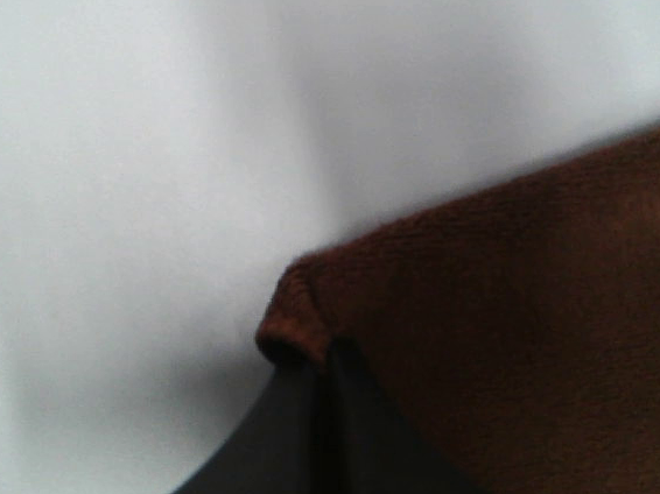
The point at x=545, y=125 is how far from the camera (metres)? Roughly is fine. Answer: 0.13 m.
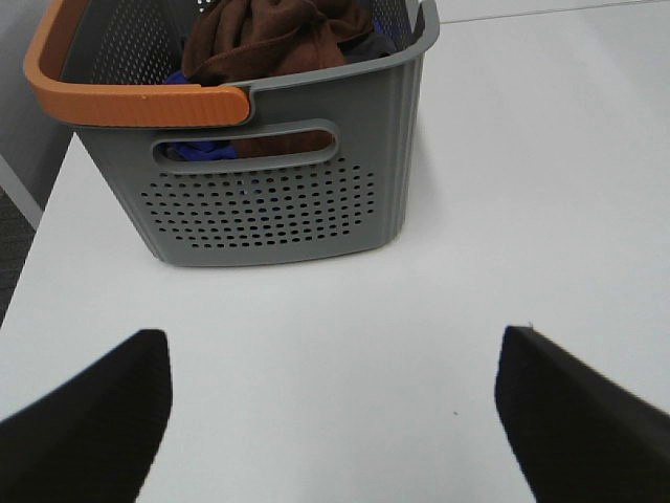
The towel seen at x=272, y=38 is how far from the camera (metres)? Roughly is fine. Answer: 0.42 m.
